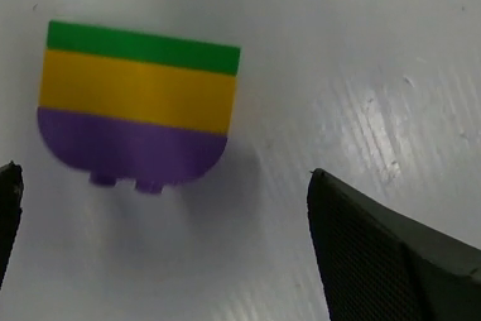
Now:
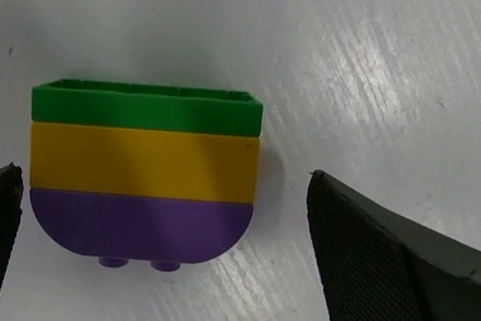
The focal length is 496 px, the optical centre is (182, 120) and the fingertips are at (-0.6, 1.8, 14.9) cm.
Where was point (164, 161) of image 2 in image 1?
[155, 90]
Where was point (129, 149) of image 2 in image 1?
[125, 78]
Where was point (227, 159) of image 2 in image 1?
[209, 93]
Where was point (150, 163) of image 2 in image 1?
[142, 92]
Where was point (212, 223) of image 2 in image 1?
[193, 148]
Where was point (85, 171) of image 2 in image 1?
[86, 94]
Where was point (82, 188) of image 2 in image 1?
[82, 110]
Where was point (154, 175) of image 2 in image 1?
[145, 102]
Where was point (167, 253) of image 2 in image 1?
[151, 173]
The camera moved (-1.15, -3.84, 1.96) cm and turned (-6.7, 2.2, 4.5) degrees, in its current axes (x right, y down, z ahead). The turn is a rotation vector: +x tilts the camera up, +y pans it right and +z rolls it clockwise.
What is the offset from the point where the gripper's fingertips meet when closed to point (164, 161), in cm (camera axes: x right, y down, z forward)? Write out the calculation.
Match in image 1: (155, 90)
Lens distortion: small
Corrected for the turn = (155, 90) rotated by (6.7, -2.2, -4.5) degrees = (131, 34)
Shift in y = 34 - 161 = -127 px
Pixels from centre = 34 - 120 = -86 px
Depth = (focal length * move down - pixels from centre * move ahead) / shift = (496 * (-3.84) - (-86) * 1.96) / (-127) = (-1904.64 - (-168.56)) / (-127) = -1736.08 / (-127) = 13.7 cm
Right of the camera = (x - centre x) * depth / focal length = (164 - 182) * 13.7 / 496 = -0.5 cm
Down from the camera = (y - centre y) * depth / focal length = (161 - 120) * 13.7 / 496 = 1.1 cm
From the fingertips = (right, down, depth) - fingertips = (-0.5, 1.1, 13.7) - (-0.6, 1.8, 14.9) = (0.1, -0.7, -1.2) cm
Would the fingertips close on that exact spot? maybe
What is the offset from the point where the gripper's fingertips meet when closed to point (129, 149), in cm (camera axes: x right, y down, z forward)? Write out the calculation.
Match in image 1: (125, 78)
Lens distortion: small
Corrected for the turn = (125, 78) rotated by (6.7, -2.2, -4.5) degrees = (99, 24)
Shift in y = 24 - 149 = -125 px
Pixels from centre = 24 - 120 = -96 px
Depth = (focal length * move down - pixels from centre * move ahead) / shift = (496 * (-3.84) - (-96) * 1.96) / (-125) = (-1904.64 - (-188.16)) / (-125) = -1716.48 / (-125) = 13.7 cm
Right of the camera = (x - centre x) * depth / focal length = (129 - 182) * 13.7 / 496 = -1.5 cm
Down from the camera = (y - centre y) * depth / focal length = (149 - 120) * 13.7 / 496 = 0.8 cm
From the fingertips = (right, down, depth) - fingertips = (-1.5, 0.8, 13.7) - (-0.6, 1.8, 14.9) = (-0.9, -1.0, -1.2) cm
Would the fingertips close on that exact spot? maybe
